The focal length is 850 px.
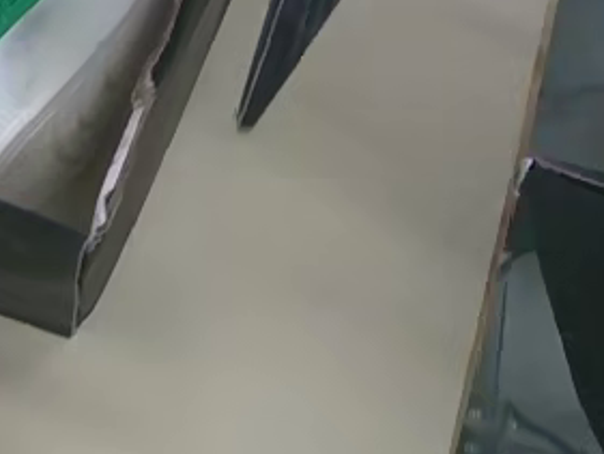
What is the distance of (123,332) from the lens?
24.1 centimetres

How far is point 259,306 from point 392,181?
6.2 cm

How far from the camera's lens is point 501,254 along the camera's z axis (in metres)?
0.282

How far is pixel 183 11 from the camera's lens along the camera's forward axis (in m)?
0.210

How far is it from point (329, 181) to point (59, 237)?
116 millimetres

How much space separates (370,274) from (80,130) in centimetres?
10.4

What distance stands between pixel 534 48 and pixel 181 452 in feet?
0.618

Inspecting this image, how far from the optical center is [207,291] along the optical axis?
253 millimetres

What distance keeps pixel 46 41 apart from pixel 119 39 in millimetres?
19

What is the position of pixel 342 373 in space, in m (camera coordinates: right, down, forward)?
(0.011, 0.042, 0.255)

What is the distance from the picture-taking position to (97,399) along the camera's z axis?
233 millimetres

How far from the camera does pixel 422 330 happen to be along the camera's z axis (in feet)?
0.870

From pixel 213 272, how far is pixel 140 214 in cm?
2.8

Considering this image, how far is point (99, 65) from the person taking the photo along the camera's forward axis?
0.205m

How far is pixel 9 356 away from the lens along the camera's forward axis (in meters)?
0.230

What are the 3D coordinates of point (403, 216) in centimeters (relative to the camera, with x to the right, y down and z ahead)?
(3.1, -0.4, 27.7)

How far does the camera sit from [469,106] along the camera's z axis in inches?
11.76

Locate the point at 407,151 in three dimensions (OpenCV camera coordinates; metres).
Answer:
(0.034, -0.025, 0.286)
